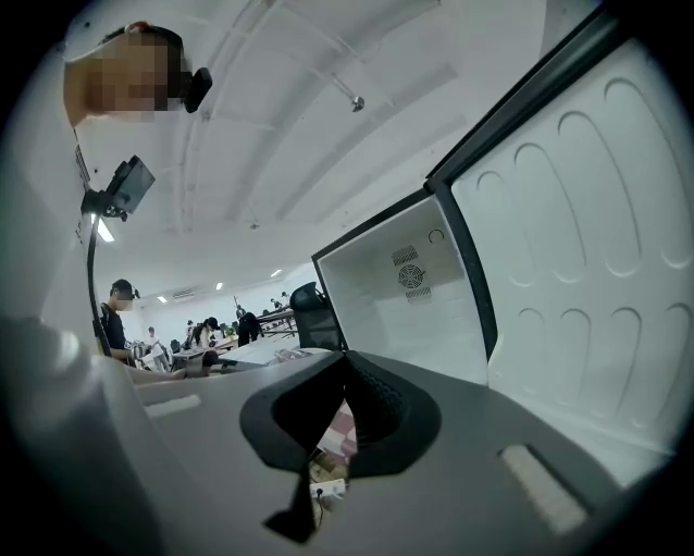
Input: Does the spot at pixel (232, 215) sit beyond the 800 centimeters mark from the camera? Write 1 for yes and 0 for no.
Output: 0
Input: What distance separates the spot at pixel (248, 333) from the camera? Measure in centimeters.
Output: 228 centimeters.
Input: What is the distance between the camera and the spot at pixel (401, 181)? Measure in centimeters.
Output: 388 centimeters.
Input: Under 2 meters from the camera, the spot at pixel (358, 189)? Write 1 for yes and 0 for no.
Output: 0
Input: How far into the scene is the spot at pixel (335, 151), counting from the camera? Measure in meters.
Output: 2.88 meters.
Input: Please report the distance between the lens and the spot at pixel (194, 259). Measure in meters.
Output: 3.69 meters.
